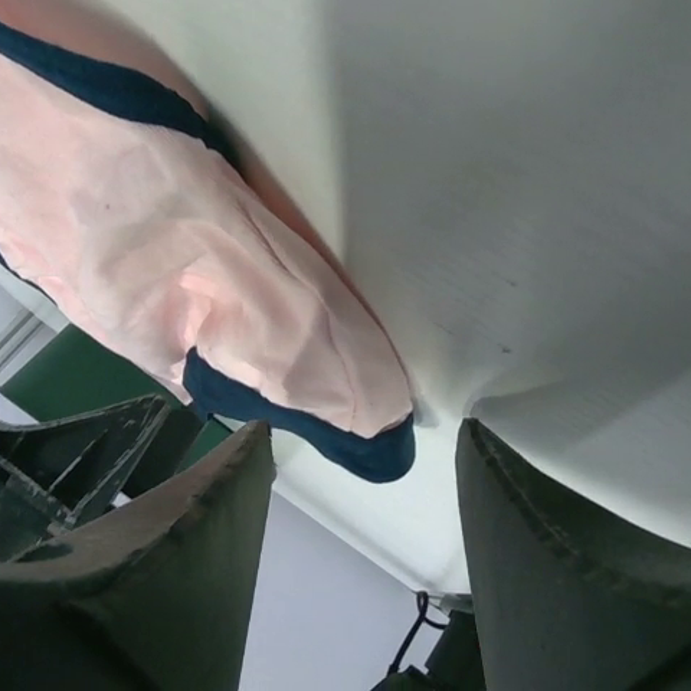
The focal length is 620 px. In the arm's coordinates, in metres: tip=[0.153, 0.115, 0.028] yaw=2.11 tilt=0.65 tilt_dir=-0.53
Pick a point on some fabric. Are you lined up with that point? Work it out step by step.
Fabric: pixel (3, 107)
Where the gripper would land if lowered straight down: (362, 415)
Gap right in the image ≈ -0.091 m
Gap up in the image ≈ 0.045 m
Image right, in the arm's axes = (cos(yaw), sin(yaw)) = (cos(2.11), sin(2.11)) = (-0.513, 0.858)
Image up, in the arm's axes = (-sin(yaw), cos(yaw)) = (-0.858, -0.513)
Move = gap right × image right + gap up × image up = -0.091 × (-0.513, 0.858) + 0.045 × (-0.858, -0.513) = (0.008, -0.101) m
Goal = tip + move = (0.153, 0.115) + (0.008, -0.101) = (0.161, 0.014) m
Distance to move = √(0.008² + (-0.101)²) = 0.101 m
Lined up (within 0.02 m)? 0.101 ≥ 0.02, so no
